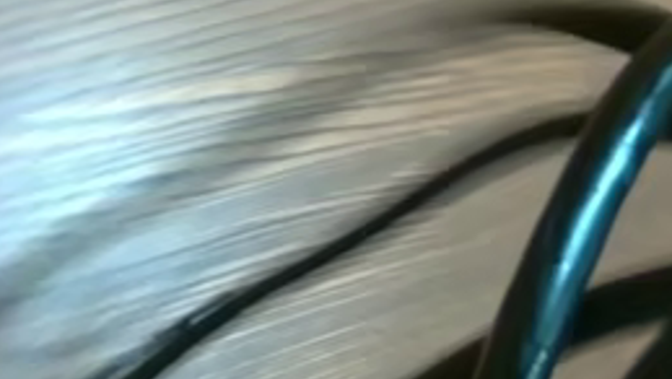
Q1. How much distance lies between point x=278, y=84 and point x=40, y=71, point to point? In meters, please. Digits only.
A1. 0.104

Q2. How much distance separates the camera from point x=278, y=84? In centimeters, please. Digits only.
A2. 41.2

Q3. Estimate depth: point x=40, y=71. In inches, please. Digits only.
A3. 14.8

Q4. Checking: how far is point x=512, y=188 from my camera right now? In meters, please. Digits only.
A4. 0.451

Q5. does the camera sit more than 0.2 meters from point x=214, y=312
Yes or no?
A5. Yes

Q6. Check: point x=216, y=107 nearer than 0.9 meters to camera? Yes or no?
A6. Yes

